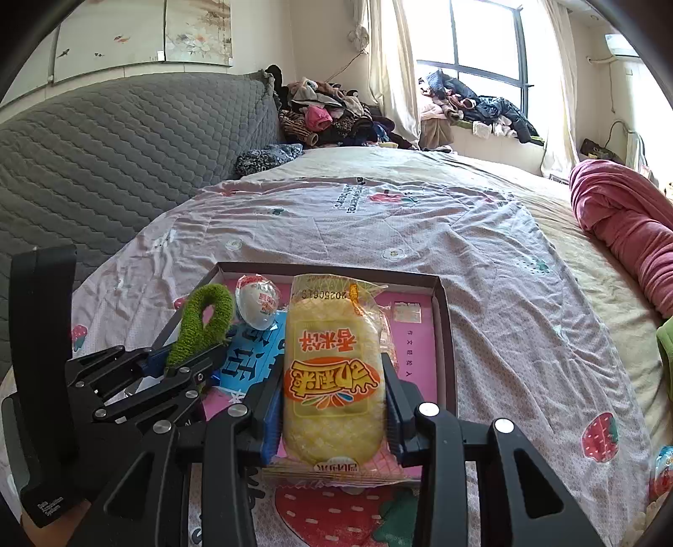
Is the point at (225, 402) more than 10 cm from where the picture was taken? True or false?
true
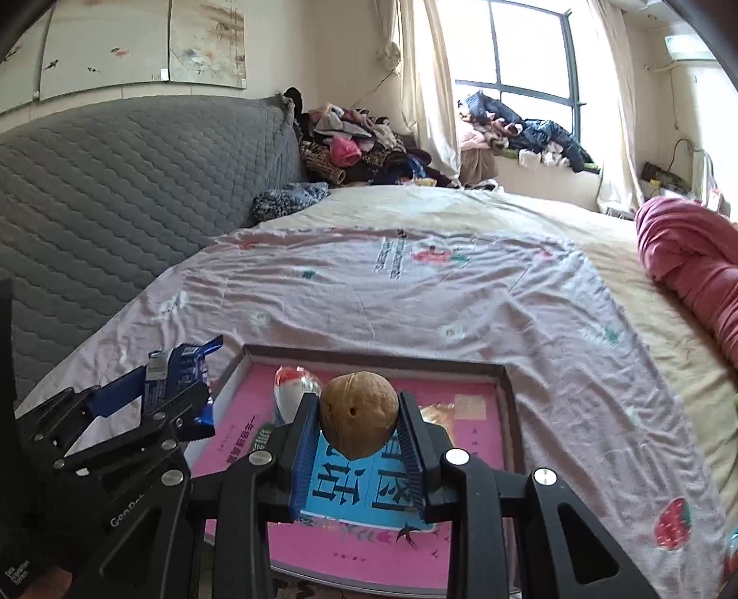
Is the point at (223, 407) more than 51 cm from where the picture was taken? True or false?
false
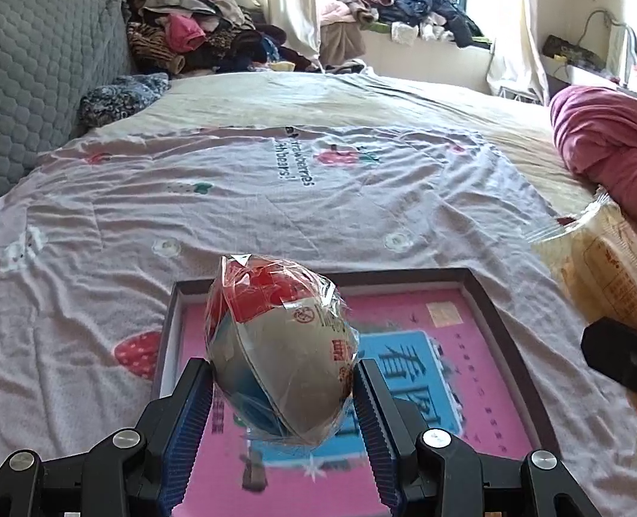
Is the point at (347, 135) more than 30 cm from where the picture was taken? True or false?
true
